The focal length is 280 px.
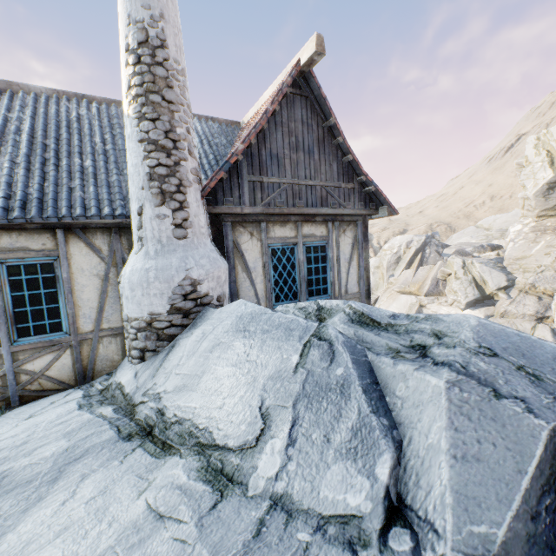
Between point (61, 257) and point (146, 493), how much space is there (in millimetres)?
3993

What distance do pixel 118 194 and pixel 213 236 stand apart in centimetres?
175

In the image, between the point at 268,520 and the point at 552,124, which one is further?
the point at 552,124

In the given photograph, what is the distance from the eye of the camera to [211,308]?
4121 mm

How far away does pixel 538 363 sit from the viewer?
223 centimetres

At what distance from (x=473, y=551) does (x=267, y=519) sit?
1187 millimetres

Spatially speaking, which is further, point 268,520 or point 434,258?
point 434,258

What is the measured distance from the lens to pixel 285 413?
237 cm

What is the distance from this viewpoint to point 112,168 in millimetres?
5262

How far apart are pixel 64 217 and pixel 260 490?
4.55 meters

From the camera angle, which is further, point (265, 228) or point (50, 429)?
point (265, 228)

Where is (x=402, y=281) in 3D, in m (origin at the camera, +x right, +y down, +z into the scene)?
(13.71, 0.43, 30.56)

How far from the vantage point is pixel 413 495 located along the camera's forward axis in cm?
176

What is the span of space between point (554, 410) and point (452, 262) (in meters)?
30.0

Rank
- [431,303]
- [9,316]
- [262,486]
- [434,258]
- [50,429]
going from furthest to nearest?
[434,258] > [431,303] > [9,316] > [50,429] > [262,486]

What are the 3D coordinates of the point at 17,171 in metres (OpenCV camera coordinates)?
(-4.23, -1.73, 4.52)

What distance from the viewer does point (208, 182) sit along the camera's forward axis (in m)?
4.61

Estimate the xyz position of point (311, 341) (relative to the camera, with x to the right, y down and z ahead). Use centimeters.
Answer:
(33, 62, 272)

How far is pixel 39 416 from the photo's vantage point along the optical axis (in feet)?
11.8

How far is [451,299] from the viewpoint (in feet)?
83.1

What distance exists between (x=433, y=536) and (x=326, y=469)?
0.67 m

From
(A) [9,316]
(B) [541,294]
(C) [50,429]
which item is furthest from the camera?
(B) [541,294]

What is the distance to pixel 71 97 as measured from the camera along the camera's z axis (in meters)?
6.13
